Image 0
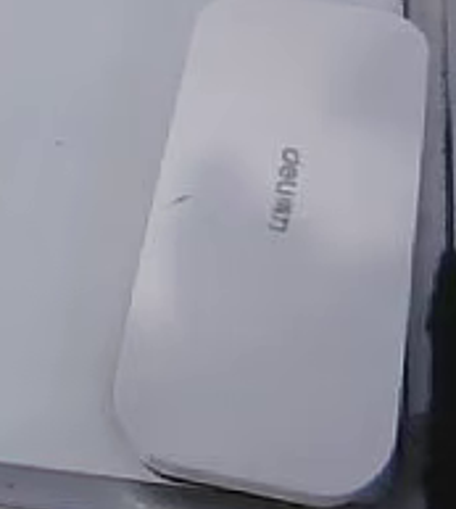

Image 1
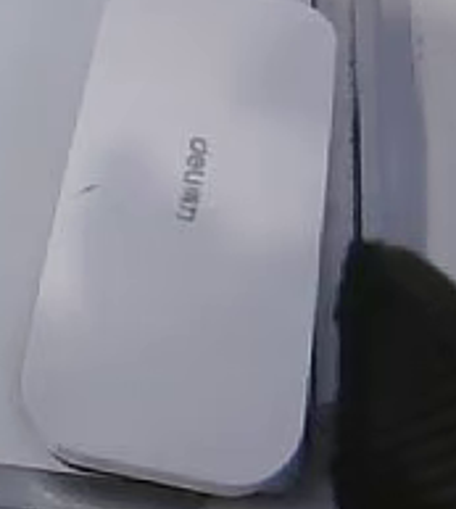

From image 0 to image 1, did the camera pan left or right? right
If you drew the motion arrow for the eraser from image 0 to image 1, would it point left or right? left
